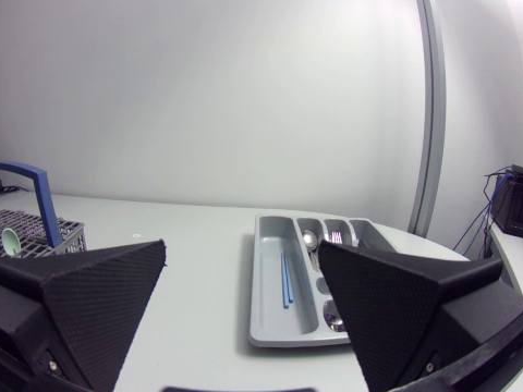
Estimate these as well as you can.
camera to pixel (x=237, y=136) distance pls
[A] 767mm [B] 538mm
A
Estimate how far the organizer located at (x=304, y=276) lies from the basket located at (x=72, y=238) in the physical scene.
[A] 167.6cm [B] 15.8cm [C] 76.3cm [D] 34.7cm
D
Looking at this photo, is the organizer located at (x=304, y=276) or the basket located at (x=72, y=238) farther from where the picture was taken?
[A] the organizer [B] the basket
A
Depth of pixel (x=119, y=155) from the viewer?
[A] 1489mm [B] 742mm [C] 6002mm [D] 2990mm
B
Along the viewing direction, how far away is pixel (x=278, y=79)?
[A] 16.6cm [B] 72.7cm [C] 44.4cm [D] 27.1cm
B
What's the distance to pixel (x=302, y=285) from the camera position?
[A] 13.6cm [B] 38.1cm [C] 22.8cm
B
